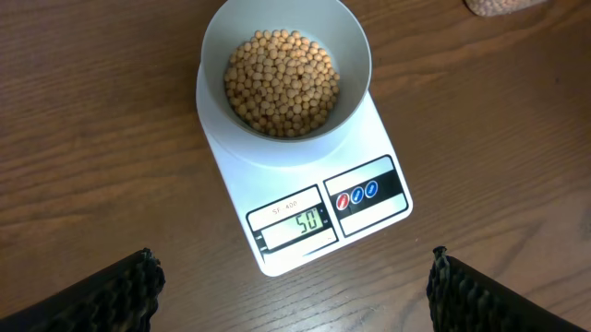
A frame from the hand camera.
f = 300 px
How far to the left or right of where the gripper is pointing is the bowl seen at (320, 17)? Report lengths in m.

right by 0.018 m

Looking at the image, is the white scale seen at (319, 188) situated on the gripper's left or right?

right

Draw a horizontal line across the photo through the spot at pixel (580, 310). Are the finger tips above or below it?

above

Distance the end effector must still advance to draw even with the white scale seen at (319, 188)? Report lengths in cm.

15.9 cm

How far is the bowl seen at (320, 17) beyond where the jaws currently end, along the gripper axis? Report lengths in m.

0.191 m

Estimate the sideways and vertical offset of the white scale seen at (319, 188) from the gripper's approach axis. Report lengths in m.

right by 0.019 m / down by 0.062 m

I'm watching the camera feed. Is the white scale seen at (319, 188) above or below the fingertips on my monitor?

above

